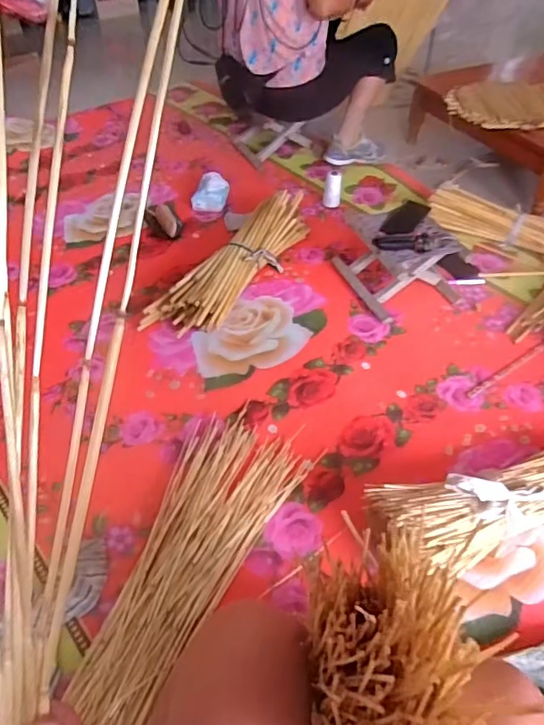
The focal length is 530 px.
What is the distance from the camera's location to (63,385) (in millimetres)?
1236

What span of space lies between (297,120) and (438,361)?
119.4cm

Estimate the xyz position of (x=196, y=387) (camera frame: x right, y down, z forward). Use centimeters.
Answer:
(-17.1, 5.6, 119.9)

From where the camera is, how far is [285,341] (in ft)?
4.284

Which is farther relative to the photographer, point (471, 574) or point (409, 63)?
point (409, 63)

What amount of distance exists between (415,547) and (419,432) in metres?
0.340

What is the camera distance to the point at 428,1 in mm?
1968

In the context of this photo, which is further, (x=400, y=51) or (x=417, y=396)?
(x=400, y=51)

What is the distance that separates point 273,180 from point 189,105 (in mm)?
738

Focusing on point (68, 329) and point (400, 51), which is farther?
point (400, 51)

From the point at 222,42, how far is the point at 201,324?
1.041 meters

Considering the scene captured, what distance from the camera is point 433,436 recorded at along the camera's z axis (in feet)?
3.648

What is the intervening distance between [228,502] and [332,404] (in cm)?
34.1

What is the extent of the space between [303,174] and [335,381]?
1.015 meters

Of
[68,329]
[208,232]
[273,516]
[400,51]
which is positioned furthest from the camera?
[400,51]

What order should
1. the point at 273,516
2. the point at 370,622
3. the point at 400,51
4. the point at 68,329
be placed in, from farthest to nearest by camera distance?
the point at 400,51 → the point at 68,329 → the point at 273,516 → the point at 370,622

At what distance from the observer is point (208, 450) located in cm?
105.3

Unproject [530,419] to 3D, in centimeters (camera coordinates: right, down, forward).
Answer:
(55.8, 12.2, 114.5)

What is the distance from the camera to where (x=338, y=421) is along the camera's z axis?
1154 millimetres

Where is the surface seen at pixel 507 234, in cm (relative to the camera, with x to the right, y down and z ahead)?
(68.8, -37.3, 154.9)

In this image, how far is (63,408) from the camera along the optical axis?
3.887 feet

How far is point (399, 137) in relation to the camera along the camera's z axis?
217.3 cm

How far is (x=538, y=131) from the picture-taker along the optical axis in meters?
1.640
